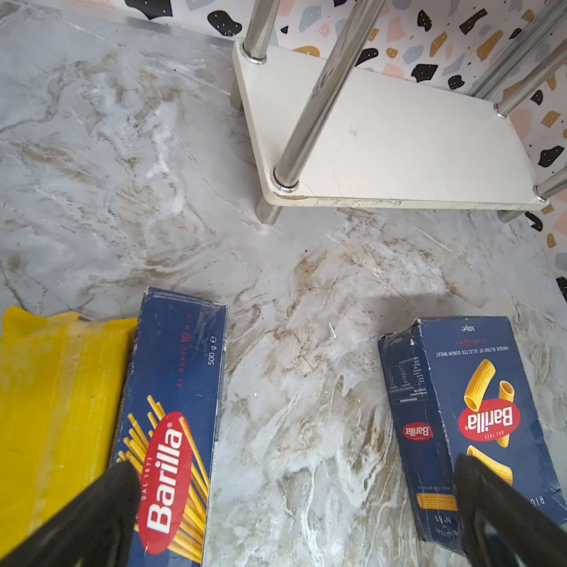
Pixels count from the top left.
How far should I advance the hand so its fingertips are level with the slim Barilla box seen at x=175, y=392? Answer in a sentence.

Measured along the approach axis, the fingertips are short of the slim Barilla box seen at x=175, y=392 by 4.8 inches.

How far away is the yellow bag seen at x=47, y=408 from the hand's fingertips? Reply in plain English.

Straight-line range from the fingertips to the yellow bag seen at x=47, y=408: 8.5 inches.

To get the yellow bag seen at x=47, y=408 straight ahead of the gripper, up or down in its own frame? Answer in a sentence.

In the gripper's frame, the vertical direction toward the yellow bag seen at x=47, y=408 is down.

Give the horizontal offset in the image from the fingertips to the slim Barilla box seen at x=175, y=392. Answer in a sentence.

The lateral offset of the slim Barilla box seen at x=175, y=392 from the gripper fingertips is 3.7 inches to the left.

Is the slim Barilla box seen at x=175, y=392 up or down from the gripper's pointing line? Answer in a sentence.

In the tool frame, pointing straight at the slim Barilla box seen at x=175, y=392 requires the gripper to move down.

